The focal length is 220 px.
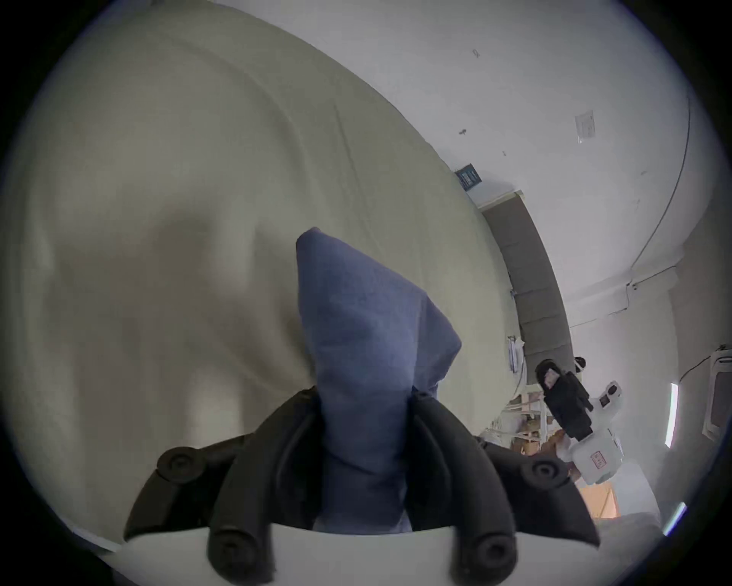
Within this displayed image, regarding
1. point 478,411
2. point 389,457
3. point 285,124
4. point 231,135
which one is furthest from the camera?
point 478,411

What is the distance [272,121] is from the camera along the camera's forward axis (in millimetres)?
177

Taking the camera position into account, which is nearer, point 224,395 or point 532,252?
point 224,395

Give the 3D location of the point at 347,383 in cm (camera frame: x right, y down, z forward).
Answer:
(-0.8, 3.7, 8.4)

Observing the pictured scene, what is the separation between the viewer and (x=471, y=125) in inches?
30.49

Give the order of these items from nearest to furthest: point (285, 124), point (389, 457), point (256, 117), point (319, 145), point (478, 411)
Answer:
1. point (389, 457)
2. point (256, 117)
3. point (285, 124)
4. point (319, 145)
5. point (478, 411)

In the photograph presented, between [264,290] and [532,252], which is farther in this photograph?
[532,252]

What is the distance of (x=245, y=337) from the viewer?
12.6 cm

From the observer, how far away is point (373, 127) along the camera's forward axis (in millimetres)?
380

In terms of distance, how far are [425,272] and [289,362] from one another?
0.811 ft

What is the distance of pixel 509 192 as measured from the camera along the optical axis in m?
1.15

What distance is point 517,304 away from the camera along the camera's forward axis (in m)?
0.98

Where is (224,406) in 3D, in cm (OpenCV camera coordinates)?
(-8.8, 7.0, 10.3)

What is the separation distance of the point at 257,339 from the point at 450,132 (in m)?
1.20

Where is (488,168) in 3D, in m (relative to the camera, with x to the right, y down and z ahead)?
(0.728, -0.751, 1.020)

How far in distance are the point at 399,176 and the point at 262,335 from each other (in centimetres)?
37.5

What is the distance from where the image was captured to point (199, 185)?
0.385 ft

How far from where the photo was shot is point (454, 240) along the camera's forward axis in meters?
0.51

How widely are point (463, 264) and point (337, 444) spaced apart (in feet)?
1.69

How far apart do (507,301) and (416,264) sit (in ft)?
2.67

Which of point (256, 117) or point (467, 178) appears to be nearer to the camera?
point (256, 117)

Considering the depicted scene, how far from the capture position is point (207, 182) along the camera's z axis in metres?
0.12

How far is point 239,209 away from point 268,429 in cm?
15.1
